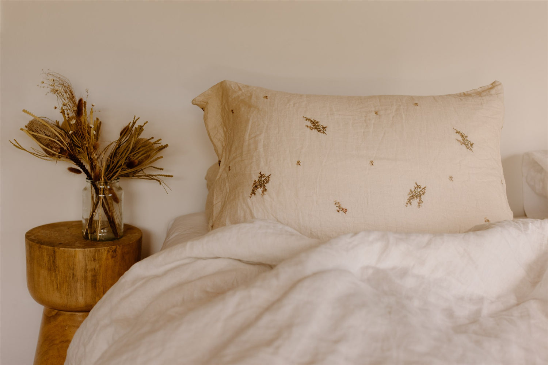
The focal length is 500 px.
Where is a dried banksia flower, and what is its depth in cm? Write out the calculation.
Location: (48, 137)
Endpoints: (29, 121), (64, 151)
Size in the image = sqrt((64 - 29)**2 + (151 - 121)**2) = 46 px
Physical size ~ 11.9 cm
Distance from the camera = focal length * physical size / size in the image = 500 * 11.9 / 46 = 129.3 cm
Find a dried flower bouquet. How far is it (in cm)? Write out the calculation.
Location: (90, 153)
Endpoints: (41, 86), (164, 187)
Size in the image = sqrt((164 - 41)**2 + (187 - 86)**2) = 159 px
Physical size ~ 42.1 cm
Distance from the camera = focal length * physical size / size in the image = 500 * 42.1 / 159 = 132.4 cm
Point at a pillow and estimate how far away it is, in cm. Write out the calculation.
Location: (357, 159)
Endpoints: (216, 153), (501, 166)
Size in the image = sqrt((501 - 216)**2 + (166 - 153)**2) = 285 px
Physical size ~ 63.5 cm
Distance from the camera = focal length * physical size / size in the image = 500 * 63.5 / 285 = 111.4 cm
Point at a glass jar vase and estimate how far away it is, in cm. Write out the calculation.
Location: (102, 210)
Endpoints: (102, 181), (102, 240)
Size in the image = 240 - 181 = 59 px
Physical size ~ 15.5 cm
Distance from the camera = focal length * physical size / size in the image = 500 * 15.5 / 59 = 131.4 cm
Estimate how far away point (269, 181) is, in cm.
107.2
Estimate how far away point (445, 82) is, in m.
1.609
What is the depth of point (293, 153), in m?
1.092
